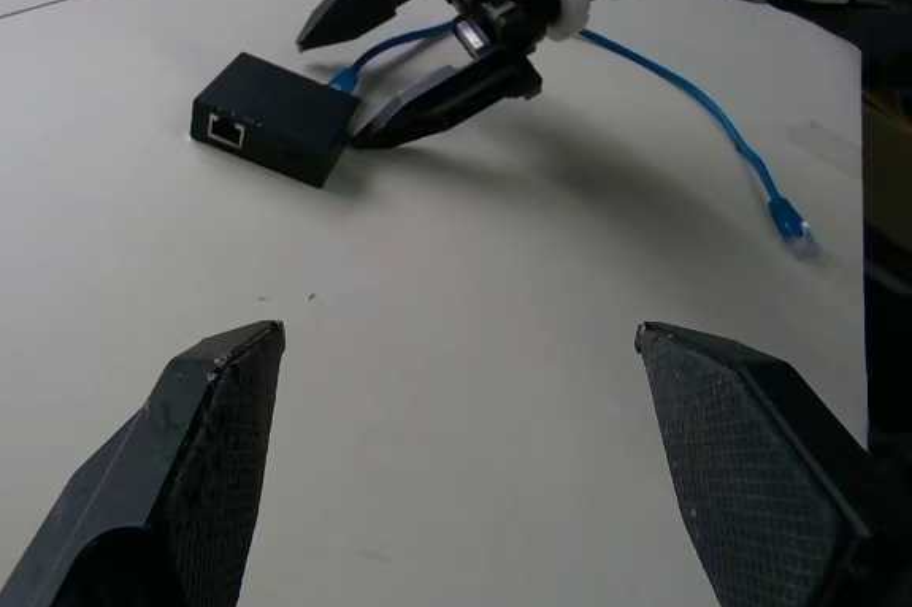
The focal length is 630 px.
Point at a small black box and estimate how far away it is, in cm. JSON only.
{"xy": [279, 119], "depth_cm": 24.2}
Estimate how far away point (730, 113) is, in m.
0.39
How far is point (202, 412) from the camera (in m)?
0.07
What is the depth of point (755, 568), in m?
0.07
